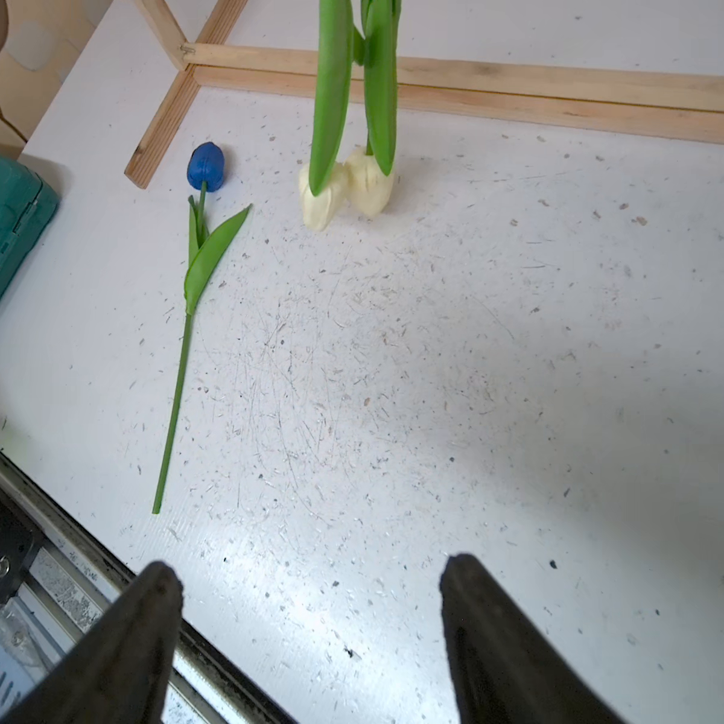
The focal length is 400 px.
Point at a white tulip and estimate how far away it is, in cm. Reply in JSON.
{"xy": [371, 187], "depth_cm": 30.2}
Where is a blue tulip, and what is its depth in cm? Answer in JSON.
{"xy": [206, 164], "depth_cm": 39.0}
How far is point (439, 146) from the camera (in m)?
0.341
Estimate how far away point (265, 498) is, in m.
0.306
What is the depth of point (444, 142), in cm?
34.1
